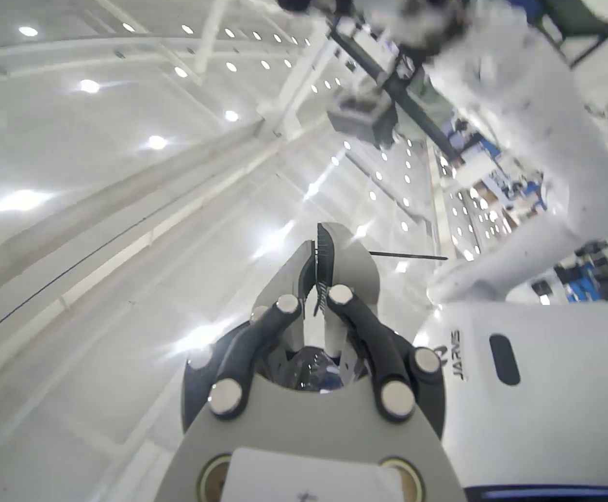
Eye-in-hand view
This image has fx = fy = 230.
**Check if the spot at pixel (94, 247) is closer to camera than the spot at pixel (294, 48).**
yes

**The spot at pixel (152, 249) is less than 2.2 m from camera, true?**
no

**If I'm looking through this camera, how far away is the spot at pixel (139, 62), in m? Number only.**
3.98

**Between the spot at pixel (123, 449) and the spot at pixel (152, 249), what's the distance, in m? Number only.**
3.83

